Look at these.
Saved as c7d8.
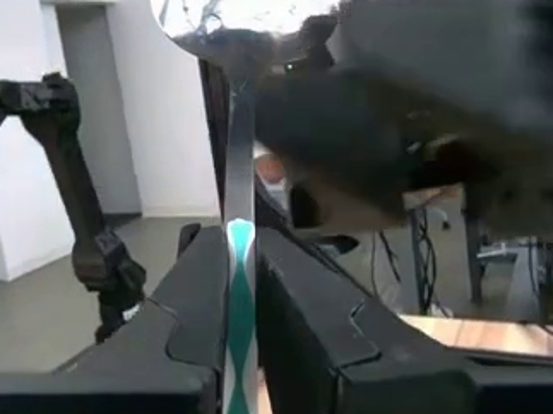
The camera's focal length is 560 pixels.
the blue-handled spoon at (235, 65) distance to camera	0.10 m.
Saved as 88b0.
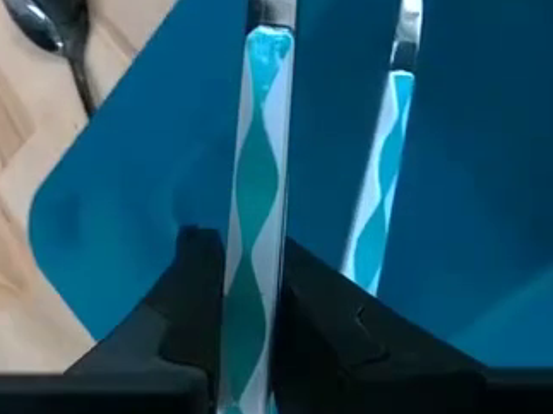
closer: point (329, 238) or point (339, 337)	Point (339, 337).
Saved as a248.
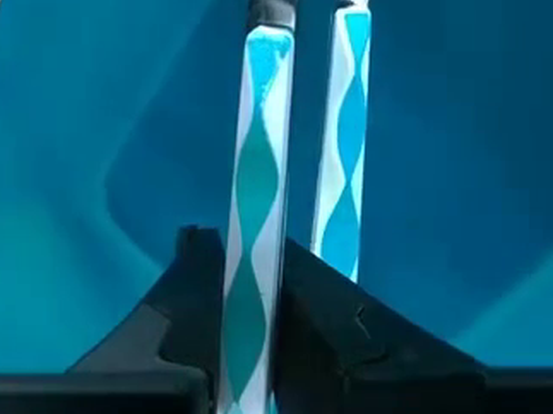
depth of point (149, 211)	0.17 m.
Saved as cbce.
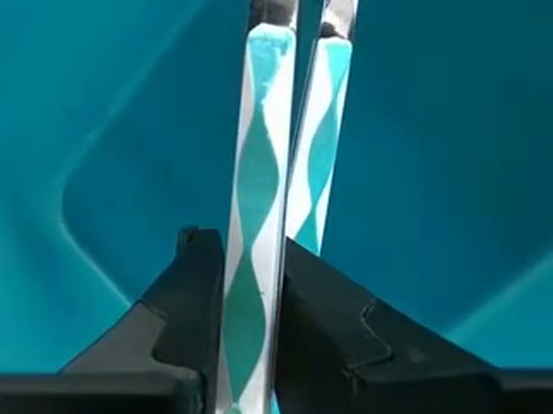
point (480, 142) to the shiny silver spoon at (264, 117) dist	0.08 m.
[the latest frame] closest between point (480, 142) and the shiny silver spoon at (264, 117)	The shiny silver spoon at (264, 117).
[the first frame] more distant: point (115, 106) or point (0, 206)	Point (115, 106).
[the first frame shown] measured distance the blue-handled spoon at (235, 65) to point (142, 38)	4.45 m.
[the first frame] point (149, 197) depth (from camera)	4.41 m.
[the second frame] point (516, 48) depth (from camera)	0.17 m.
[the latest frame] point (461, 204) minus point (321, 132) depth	0.03 m.
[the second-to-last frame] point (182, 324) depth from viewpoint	0.07 m.
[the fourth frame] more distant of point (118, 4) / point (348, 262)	Point (348, 262).
